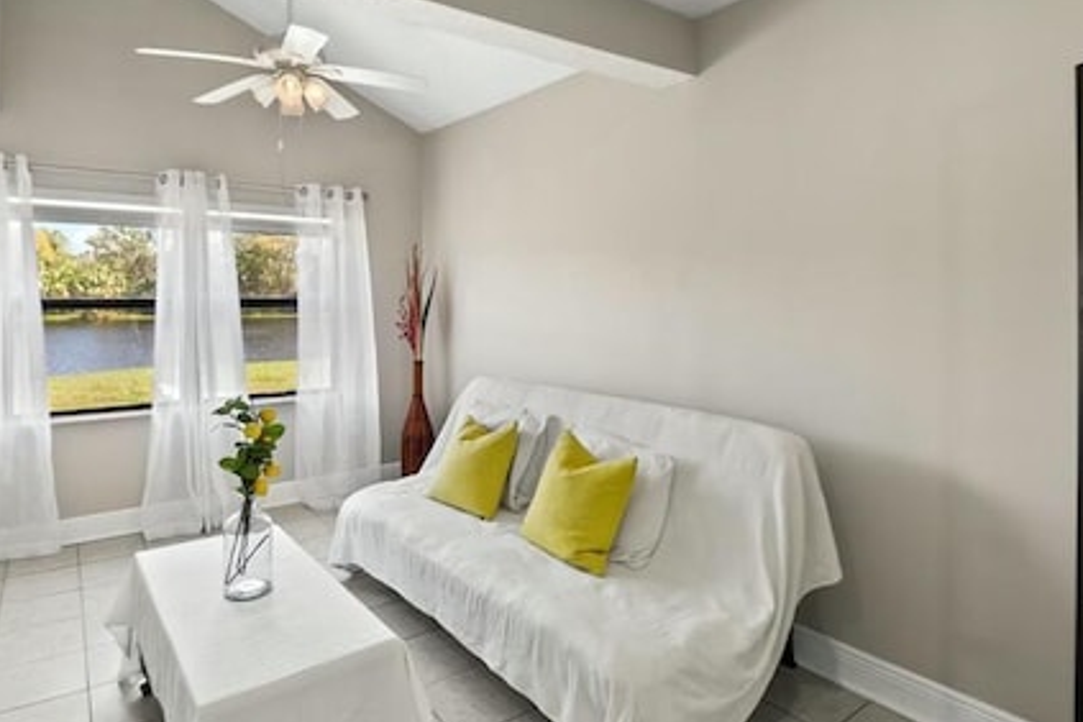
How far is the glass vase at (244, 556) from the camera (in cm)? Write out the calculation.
Endpoints: (246, 498), (246, 602)
Actual size ≈ 33.4 cm
Apparent size = 602 − 498 = 104 px
Focal length ≈ 630 px
Distance = focal length × actual size / apparent size = 630 × 33.4 / 104 = 202.3 cm
